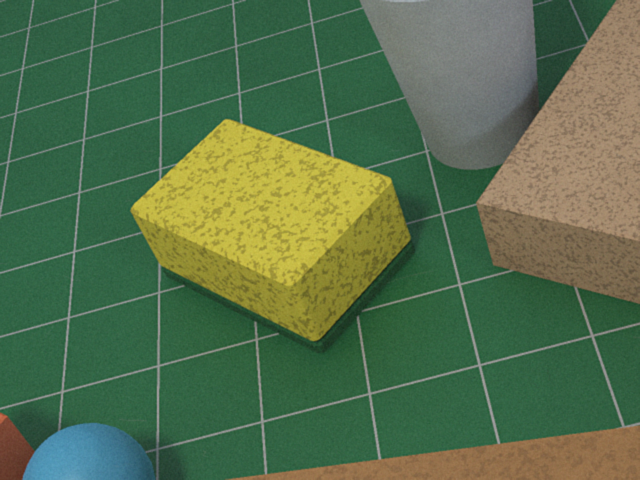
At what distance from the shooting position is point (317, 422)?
0.411m

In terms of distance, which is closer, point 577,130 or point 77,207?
point 577,130

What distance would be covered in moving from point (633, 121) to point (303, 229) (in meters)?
0.121

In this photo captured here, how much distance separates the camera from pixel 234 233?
1.413ft

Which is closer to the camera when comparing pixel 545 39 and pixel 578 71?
pixel 578 71

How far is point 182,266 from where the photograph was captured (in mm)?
463

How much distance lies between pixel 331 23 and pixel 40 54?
6.41 inches

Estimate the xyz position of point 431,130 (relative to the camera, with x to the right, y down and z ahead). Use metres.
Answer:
(0.043, -0.042, 0.469)

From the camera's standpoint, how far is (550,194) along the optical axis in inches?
16.05

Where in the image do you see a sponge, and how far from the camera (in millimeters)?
[276, 232], 425 millimeters

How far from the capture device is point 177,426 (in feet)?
1.405

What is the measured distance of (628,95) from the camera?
1.414ft

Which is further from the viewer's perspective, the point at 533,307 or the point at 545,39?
the point at 545,39

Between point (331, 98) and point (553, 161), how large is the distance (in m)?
0.145

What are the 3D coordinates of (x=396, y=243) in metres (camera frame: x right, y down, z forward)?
(0.028, 0.001, 0.443)

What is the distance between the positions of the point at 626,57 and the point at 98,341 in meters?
0.227

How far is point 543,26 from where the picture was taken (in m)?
0.529

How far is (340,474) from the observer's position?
183 millimetres
